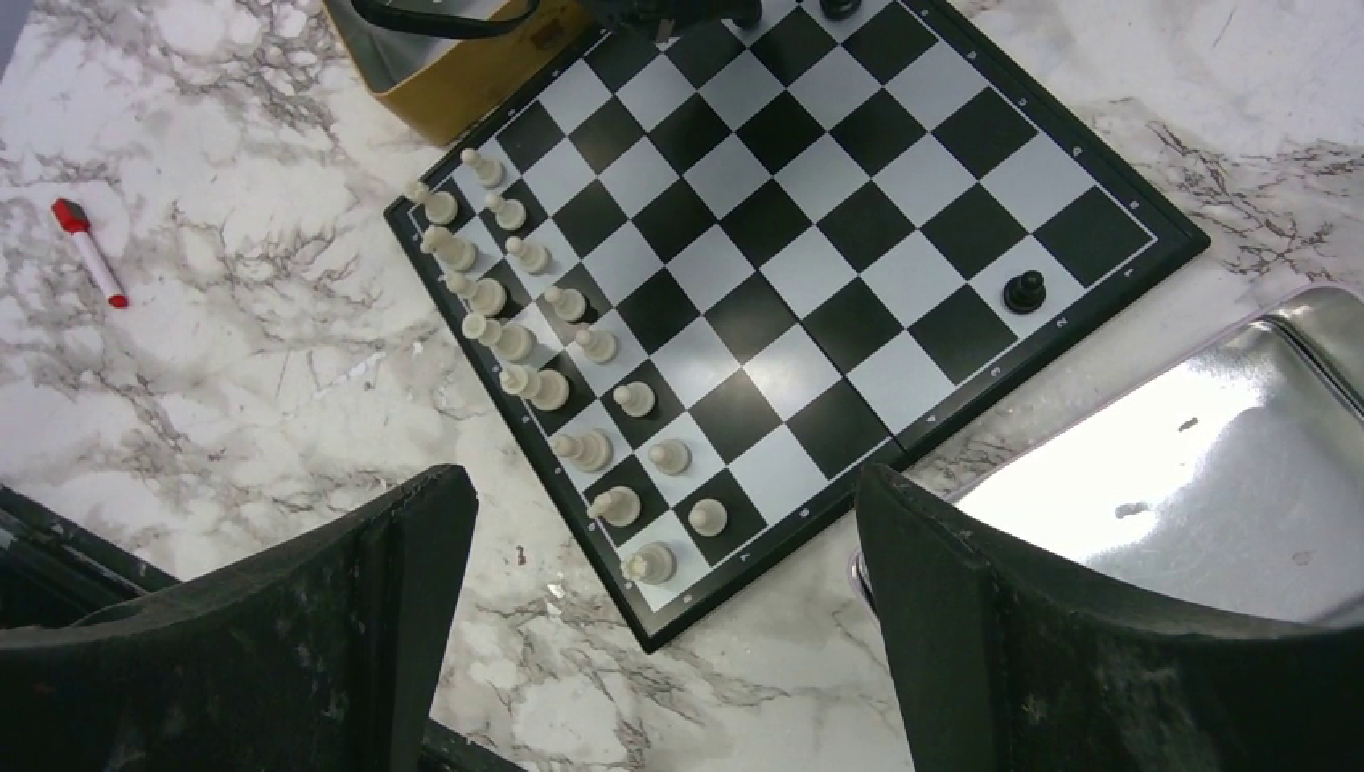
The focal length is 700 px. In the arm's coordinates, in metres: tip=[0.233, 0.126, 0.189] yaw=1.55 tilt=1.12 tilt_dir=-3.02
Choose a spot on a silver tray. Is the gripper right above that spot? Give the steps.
Silver tray: at (1223, 467)
Spot straight below the gripper: (788, 514)
Offset right in the picture ≈ 0.166 m
Offset up in the picture ≈ 0.013 m
Picture right, in the arm's axes = (cos(yaw), sin(yaw)) = (cos(1.55), sin(1.55)) = (0.021, 1.000)
Picture up, in the arm's axes = (-sin(yaw), cos(yaw)) = (-1.000, 0.021)
Move = offset right * picture right + offset up * picture up = 0.166 * (0.021, 1.000) + 0.013 * (-1.000, 0.021) = (-0.010, 0.166) m
New position = tip + move = (0.233, 0.126) + (-0.010, 0.166) = (0.223, 0.292) m
Length of the move = sqrt((-0.010)^2 + 0.166^2) = 0.166 m
Lined up (within 0.02 m)? 0.166 >= 0.02, so no
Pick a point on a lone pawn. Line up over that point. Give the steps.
Lone pawn: at (1023, 291)
Spot straight below the gripper: (788, 514)
Offset right in the picture ≈ 0.100 m
Offset up in the picture ≈ 0.082 m
Picture right, in the arm's axes = (cos(yaw), sin(yaw)) = (cos(1.55), sin(1.55)) = (0.021, 1.000)
Picture up, in the arm's axes = (-sin(yaw), cos(yaw)) = (-1.000, 0.021)
Move = offset right * picture right + offset up * picture up = 0.100 * (0.021, 1.000) + 0.082 * (-1.000, 0.021) = (-0.080, 0.102) m
New position = tip + move = (0.233, 0.126) + (-0.080, 0.102) = (0.153, 0.228) m
Length of the move = sqrt((-0.080)^2 + 0.102^2) = 0.130 m
Lined up to begin with (within 0.02 m)? 0.130 >= 0.02, so no
